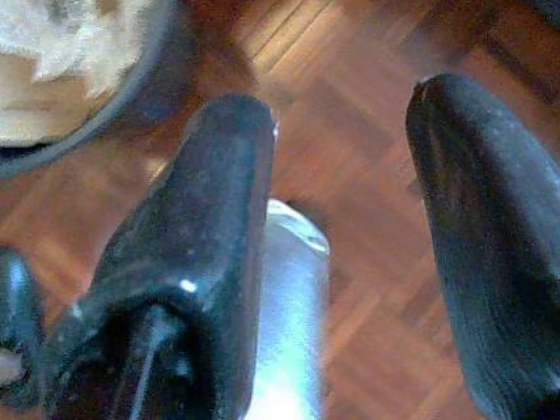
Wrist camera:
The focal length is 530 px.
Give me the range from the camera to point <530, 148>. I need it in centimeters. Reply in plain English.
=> Point <530, 148> has a depth from the camera of 6.5cm.
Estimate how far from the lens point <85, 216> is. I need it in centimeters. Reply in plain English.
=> Point <85, 216> lies at roughly 65.9cm from the camera.
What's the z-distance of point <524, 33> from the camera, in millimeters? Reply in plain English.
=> In camera coordinates, point <524, 33> has a depth of 608mm.
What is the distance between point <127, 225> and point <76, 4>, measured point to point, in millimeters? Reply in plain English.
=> Measured point to point, point <127, 225> and point <76, 4> are 463mm apart.
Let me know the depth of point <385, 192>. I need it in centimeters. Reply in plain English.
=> Looking through the camera, point <385, 192> is about 64.2cm away.
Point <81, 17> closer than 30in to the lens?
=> Yes.
